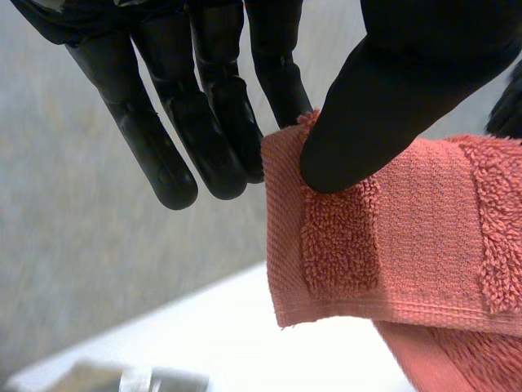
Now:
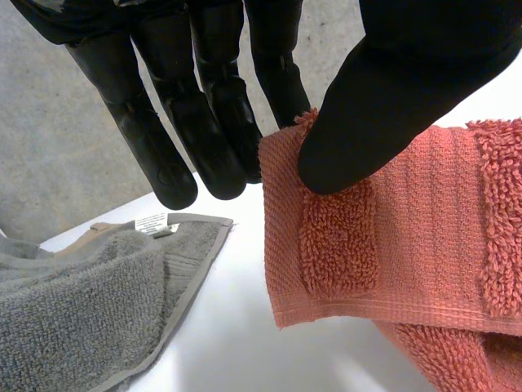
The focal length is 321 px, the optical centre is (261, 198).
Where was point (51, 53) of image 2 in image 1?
[63, 200]
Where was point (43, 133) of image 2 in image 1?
[42, 266]
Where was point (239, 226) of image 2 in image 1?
[213, 387]
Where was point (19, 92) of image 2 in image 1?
[28, 232]
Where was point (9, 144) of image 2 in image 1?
[8, 277]
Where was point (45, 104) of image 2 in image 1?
[49, 242]
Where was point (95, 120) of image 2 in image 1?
[92, 254]
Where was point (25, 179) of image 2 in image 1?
[16, 309]
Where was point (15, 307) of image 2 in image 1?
out of view
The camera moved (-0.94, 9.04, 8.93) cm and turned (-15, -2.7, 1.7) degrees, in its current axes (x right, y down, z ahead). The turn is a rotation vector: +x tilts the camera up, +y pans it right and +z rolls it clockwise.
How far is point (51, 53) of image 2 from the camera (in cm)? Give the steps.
Match in image 1: (63, 200)
Lens distortion: small
Corrected for the turn = (63, 200) rotated by (15, 2.7, -1.7) degrees = (77, 121)
Parallax in y = 121 - 53 = 68 px
Pixels from centre = 121 - 198 = -77 px
Depth = (focal length · move down - pixels from centre · move ahead) / parallax = (321 · 9.04 - (-77) · 8.93) / 68 = (2901.84 - (-687.61)) / 68 = 3589.45 / 68 = 52.8 cm
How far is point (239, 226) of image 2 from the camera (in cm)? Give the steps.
Match in image 1: (213, 387)
Lens distortion: small
Corrected for the turn = (213, 387) rotated by (15, 2.7, -1.7) degrees = (237, 287)
Parallax in y = 287 - 226 = 61 px
Pixels from centre = 287 - 198 = 89 px
Depth = (focal length · move down - pixels from centre · move ahead) / parallax = (321 · 9.04 - 89 · 8.93) / 61 = (2901.84 - 794.77) / 61 = 2107.07 / 61 = 34.5 cm
